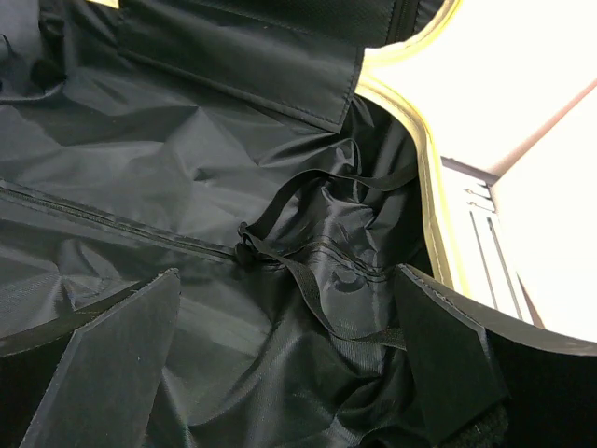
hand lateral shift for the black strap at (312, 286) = 0.5 in right
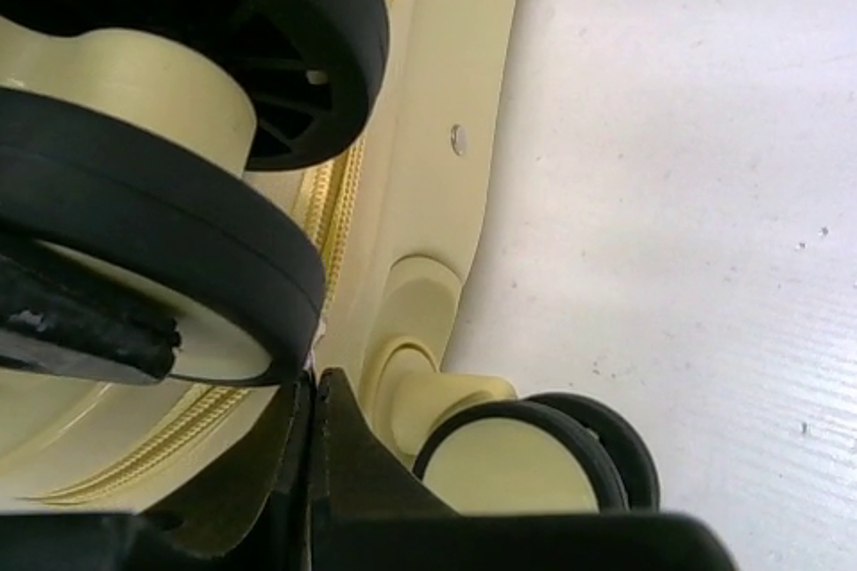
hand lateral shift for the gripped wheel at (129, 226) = 0.6 in left
